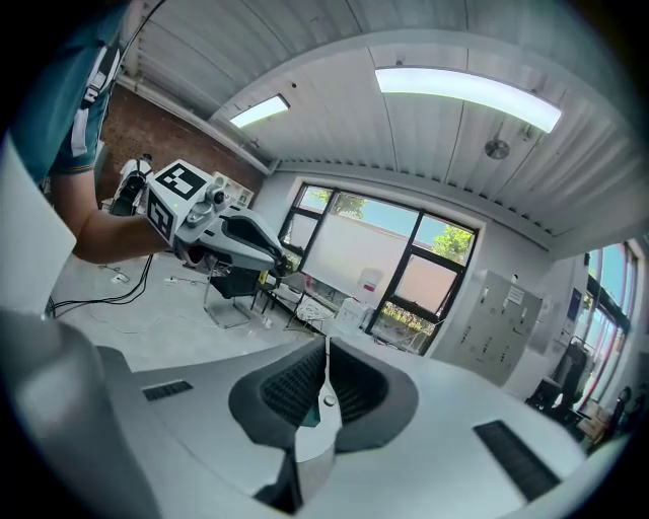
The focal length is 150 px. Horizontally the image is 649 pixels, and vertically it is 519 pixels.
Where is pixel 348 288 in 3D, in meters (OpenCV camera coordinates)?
(0.424, 0.534, 2.918)

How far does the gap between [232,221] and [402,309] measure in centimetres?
281.9

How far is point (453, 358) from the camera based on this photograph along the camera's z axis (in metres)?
1.311

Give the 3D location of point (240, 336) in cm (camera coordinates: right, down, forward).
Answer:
(-111.7, 98.1, 172.6)

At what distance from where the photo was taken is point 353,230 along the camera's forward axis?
3014mm

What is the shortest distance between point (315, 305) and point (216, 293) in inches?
70.70

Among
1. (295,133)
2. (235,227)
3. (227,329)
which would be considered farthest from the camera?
(295,133)

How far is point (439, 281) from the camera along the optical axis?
2248 mm

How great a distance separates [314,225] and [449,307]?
308.9 cm

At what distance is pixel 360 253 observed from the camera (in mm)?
2893

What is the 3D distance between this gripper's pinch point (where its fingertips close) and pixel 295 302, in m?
2.467

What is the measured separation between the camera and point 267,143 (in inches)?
114.58

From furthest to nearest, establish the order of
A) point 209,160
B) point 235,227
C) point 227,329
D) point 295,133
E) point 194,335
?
1. point 209,160
2. point 295,133
3. point 227,329
4. point 194,335
5. point 235,227

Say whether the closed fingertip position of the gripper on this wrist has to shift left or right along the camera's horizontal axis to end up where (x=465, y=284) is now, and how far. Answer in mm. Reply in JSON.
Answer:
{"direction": "right", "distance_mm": 2096}

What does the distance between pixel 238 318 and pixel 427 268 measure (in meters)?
3.168

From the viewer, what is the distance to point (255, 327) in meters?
2.032

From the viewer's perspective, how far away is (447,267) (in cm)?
216.8

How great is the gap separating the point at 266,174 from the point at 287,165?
2.744 feet

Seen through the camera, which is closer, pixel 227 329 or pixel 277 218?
pixel 227 329

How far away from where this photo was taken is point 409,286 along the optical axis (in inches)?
97.24

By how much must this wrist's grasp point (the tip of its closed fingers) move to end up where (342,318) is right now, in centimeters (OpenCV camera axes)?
(23.6, 78.8, 202.5)

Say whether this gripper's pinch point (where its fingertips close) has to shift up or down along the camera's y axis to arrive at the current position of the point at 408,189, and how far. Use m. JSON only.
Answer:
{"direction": "up", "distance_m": 1.271}

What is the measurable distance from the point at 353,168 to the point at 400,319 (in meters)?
2.958

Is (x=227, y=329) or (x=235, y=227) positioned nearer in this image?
(x=235, y=227)

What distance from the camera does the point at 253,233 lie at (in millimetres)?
223

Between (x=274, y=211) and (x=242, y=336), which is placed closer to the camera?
(x=242, y=336)

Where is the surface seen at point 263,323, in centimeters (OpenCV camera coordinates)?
(-100.2, 99.8, 222.0)
